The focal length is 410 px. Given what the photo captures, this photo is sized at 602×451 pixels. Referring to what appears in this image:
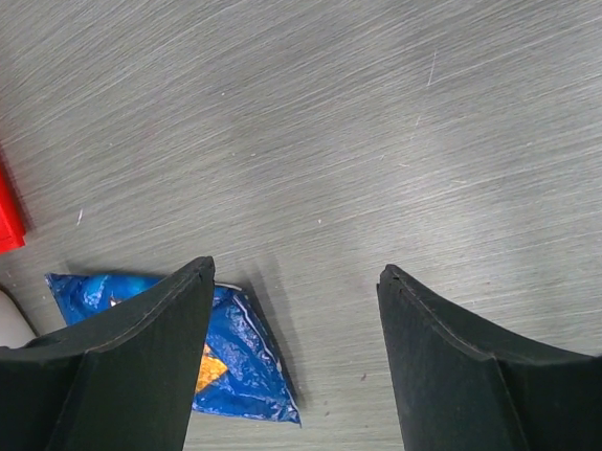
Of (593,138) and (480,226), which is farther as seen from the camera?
(480,226)

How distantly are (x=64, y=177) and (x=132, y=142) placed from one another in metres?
0.118

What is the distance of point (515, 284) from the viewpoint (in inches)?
13.95

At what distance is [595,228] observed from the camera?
0.321 metres

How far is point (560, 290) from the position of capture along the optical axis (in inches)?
13.54

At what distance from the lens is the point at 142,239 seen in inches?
18.85

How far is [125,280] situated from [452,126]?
1.292 feet

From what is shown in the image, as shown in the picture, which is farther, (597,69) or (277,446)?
(277,446)

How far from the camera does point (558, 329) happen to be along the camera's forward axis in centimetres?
35.4

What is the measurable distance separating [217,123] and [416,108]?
18.9cm

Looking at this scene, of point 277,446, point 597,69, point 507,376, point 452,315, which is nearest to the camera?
point 507,376

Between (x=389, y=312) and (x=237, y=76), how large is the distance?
31.3 cm

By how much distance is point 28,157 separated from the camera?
0.500 metres

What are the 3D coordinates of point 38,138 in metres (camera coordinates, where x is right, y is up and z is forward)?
(-0.314, 0.104, 0.485)

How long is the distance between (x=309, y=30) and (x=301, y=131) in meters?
0.085

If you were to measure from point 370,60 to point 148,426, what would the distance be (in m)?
0.321

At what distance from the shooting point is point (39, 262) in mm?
553

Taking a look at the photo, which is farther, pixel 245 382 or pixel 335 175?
pixel 245 382

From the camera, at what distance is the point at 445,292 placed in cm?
37.8

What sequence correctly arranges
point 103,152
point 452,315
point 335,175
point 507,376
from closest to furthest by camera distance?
point 507,376
point 452,315
point 335,175
point 103,152

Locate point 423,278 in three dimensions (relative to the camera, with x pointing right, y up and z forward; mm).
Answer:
(114, -50, 381)

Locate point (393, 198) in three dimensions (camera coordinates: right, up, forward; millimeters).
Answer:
(83, 24, 367)

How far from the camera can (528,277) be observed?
1.147ft
